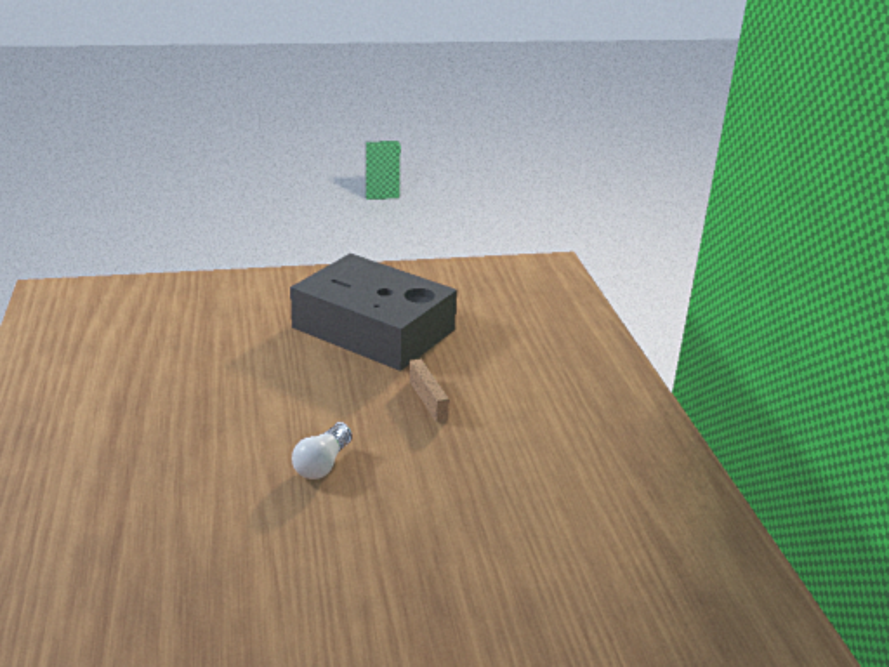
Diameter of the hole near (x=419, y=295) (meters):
0.040 m
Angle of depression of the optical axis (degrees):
31°
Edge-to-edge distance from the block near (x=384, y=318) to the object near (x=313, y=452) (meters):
0.165 m
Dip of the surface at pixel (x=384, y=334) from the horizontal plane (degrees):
89°
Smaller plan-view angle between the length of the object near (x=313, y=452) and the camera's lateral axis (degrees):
59°
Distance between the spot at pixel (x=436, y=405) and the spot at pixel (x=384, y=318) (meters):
0.147 m
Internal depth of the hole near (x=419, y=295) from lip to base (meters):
0.012 m
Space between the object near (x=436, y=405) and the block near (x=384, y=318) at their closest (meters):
0.025 m
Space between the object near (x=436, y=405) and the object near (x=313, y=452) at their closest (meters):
0.108 m
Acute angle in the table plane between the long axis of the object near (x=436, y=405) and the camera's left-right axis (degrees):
68°
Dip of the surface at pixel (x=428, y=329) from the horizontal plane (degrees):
90°
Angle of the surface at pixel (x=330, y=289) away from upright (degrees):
89°
